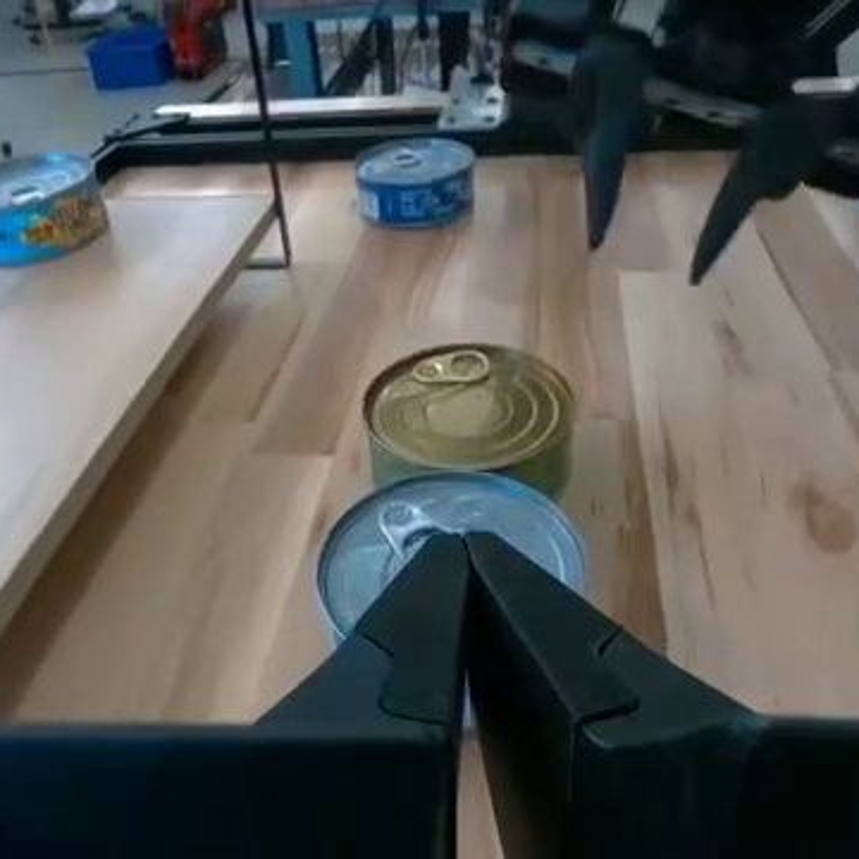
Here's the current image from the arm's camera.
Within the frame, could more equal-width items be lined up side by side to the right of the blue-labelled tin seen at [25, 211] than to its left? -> Yes
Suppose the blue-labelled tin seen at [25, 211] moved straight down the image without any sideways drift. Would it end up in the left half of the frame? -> Yes
